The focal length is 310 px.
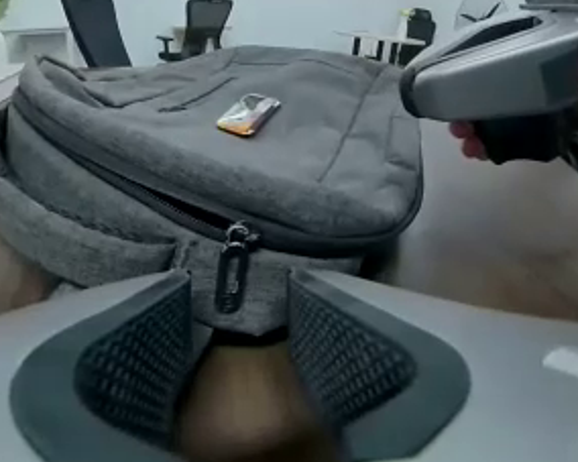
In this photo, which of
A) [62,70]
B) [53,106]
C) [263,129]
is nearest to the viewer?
[53,106]

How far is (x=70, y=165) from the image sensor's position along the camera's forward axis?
0.422ft

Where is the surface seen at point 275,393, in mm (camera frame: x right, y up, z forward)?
(-4, -70, 134)

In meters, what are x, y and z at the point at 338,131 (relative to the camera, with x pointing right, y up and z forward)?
(0.048, 0.089, 0.273)

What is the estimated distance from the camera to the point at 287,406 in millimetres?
130

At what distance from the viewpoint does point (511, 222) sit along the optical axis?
0.240 meters

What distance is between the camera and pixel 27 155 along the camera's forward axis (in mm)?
131

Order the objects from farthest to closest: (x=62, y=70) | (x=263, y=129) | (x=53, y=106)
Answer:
1. (x=263, y=129)
2. (x=62, y=70)
3. (x=53, y=106)

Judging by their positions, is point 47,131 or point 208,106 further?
point 208,106

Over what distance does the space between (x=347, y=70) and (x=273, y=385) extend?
1.207 feet

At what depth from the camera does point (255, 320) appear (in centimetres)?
14.2

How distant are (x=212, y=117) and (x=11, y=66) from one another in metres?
0.546

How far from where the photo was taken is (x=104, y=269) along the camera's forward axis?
5.30 inches

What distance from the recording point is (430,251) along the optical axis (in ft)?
0.683

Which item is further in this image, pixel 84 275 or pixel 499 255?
pixel 499 255

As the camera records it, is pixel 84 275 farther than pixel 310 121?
No

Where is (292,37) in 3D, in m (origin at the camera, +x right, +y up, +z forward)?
(0.102, 2.265, 3.167)

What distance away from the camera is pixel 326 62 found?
373 mm

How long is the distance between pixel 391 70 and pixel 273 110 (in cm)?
19.7

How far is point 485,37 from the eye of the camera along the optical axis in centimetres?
14.2

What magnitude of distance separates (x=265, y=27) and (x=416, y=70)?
3.642 m

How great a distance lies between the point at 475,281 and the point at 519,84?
0.408 ft

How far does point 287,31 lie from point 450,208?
366.5cm
